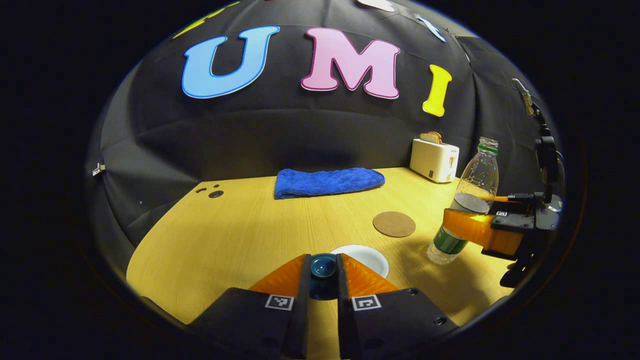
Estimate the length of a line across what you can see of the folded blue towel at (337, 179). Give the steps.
Real size: about 35.8 cm
Edges: (275, 184), (384, 177)
Size in pixels = sqrt((384 - 275)^2 + (184 - 177)^2) = 109 px
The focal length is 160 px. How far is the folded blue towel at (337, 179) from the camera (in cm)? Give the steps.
Depth = focal length * real size / size in pixels = 160 * 35.8 / 109 = 52.6 cm
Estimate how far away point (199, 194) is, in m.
0.45
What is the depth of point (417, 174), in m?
0.63
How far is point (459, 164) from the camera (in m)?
0.58
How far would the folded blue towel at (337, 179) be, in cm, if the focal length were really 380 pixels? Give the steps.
Depth = focal length * real size / size in pixels = 380 * 35.8 / 109 = 124.8 cm
